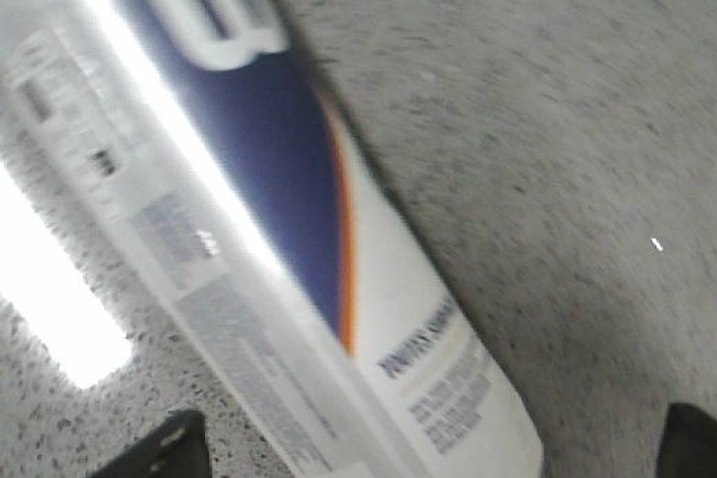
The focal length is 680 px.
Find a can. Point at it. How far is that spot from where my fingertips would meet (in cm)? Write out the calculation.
Where the fingertips would meet: at (453, 459), depth ≈ 11.7 cm
Can: at (160, 86), depth ≈ 16.8 cm
Ahead = object depth − fingertip depth = 16.8 − 11.7 = 5.1 cm
Right of the fingertips ≈ -7.1 cm
Down from the fingertips ≈ -7.8 cm
Distance = √(ahead² + right² + down²) = √(5.1² + (-7.1)² + (-7.8)²) = 11.7 cm
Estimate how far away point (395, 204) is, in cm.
26.0
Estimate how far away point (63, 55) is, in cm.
16.5
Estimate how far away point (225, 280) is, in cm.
18.0
